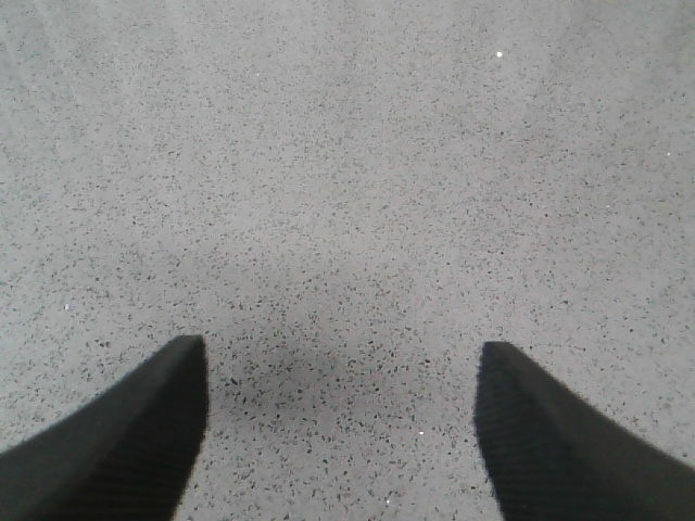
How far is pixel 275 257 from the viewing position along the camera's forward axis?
0.37 metres

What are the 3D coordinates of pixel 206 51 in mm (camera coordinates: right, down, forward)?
(-125, -179, 491)

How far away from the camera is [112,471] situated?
0.265 ft

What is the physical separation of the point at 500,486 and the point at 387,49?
455 millimetres

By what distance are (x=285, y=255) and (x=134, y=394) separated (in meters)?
0.28

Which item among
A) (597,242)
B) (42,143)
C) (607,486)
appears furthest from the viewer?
(42,143)

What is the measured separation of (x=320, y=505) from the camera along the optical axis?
0.29 metres

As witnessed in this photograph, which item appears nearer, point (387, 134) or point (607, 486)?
point (607, 486)

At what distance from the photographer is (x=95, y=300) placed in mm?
347

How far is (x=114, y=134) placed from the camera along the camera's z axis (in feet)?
1.41

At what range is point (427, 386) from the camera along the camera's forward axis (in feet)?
1.06

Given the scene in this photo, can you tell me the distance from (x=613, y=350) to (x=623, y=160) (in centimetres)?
17.3

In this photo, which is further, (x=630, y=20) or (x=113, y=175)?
(x=630, y=20)

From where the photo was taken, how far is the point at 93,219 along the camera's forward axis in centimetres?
38.2

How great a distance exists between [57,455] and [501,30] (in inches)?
21.32

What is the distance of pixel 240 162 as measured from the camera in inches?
16.48

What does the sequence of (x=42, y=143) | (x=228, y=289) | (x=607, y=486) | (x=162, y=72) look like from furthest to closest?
(x=162, y=72) > (x=42, y=143) > (x=228, y=289) > (x=607, y=486)

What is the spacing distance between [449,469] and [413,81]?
1.066ft

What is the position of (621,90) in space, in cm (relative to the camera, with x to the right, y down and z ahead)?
(24.7, -14.0, 48.1)

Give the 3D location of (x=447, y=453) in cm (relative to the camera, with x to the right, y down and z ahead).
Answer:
(5.9, 11.6, 30.3)

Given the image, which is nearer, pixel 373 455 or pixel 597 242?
pixel 373 455

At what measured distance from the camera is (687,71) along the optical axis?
50.0 cm

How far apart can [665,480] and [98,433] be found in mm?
82
